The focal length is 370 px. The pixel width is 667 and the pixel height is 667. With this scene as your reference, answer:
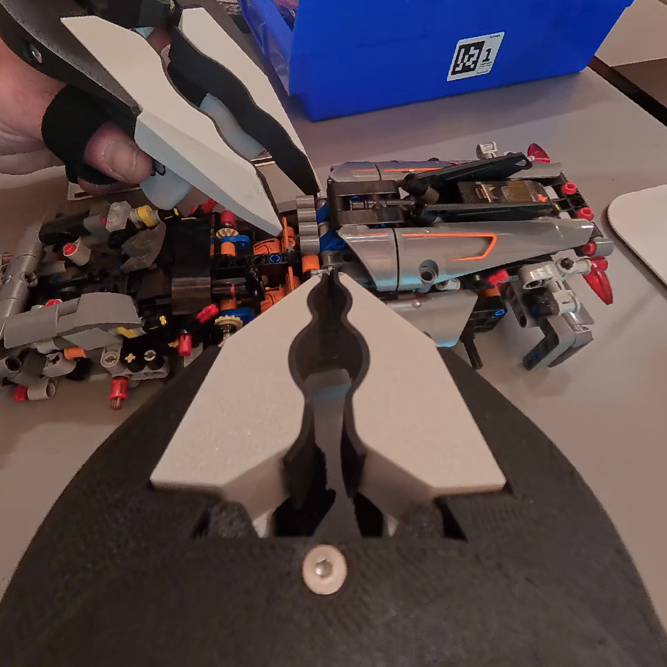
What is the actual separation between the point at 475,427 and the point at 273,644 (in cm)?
5.0

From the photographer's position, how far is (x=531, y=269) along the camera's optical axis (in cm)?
15.6

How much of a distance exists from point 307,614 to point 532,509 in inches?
1.54

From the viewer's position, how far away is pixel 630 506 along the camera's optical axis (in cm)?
16.2

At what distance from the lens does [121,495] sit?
0.063m

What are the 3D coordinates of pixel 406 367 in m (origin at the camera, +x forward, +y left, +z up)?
(0.089, -0.017, -0.008)

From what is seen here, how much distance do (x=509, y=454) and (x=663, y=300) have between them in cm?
21.2

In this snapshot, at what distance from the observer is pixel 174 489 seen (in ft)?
0.211

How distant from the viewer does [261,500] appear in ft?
0.233

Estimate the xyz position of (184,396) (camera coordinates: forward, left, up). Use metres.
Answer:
(0.081, 0.032, -0.013)

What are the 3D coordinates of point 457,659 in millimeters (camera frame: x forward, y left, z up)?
(45, -14, -36)

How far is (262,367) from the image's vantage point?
8.9 centimetres

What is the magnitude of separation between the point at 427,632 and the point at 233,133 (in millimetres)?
200

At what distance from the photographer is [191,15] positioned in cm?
15.7

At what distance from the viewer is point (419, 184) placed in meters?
0.153

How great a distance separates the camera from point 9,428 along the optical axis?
0.168 m

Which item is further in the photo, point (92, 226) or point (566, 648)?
point (92, 226)

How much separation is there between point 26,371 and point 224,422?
13.5cm

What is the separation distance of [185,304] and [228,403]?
0.088m
